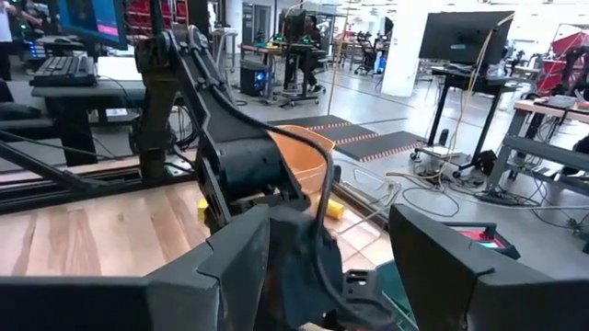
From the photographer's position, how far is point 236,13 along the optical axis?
5400 millimetres

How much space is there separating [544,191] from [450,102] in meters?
1.386

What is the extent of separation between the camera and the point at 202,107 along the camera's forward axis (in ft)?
0.985

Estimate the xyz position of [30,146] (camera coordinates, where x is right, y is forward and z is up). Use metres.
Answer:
(-0.747, 0.822, 0.053)

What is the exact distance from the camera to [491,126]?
11.226 ft

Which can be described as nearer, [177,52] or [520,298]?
[520,298]

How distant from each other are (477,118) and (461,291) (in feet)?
13.521

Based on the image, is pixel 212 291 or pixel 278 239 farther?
pixel 278 239

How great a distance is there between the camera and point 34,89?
0.802 metres

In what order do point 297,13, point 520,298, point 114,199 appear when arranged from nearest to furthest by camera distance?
point 520,298 < point 114,199 < point 297,13

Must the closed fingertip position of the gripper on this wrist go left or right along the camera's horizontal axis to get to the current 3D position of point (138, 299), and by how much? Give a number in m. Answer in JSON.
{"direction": "left", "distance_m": 0.031}

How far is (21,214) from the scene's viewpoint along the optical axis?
555mm

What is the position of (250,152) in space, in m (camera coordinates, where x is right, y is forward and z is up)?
(-0.044, 0.274, 0.012)

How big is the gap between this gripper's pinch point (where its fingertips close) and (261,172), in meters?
0.170

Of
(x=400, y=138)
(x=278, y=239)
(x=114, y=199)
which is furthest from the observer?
(x=400, y=138)

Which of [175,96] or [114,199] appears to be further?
[114,199]

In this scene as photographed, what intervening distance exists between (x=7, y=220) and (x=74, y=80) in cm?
49.9

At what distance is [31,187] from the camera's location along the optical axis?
602 mm

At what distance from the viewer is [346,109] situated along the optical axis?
527.7 cm

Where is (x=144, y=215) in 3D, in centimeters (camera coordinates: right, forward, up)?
(-30.7, 58.8, -9.9)

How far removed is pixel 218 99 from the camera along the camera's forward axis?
31.5 centimetres

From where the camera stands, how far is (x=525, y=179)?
314.5 centimetres

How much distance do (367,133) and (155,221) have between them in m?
3.954

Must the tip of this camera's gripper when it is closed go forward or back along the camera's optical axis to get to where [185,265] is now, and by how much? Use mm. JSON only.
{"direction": "back", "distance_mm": 44}

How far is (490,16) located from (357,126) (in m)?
2.299

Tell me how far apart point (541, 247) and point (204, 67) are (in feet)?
8.937

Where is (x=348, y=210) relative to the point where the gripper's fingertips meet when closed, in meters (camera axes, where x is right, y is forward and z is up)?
(0.101, 0.568, -0.082)
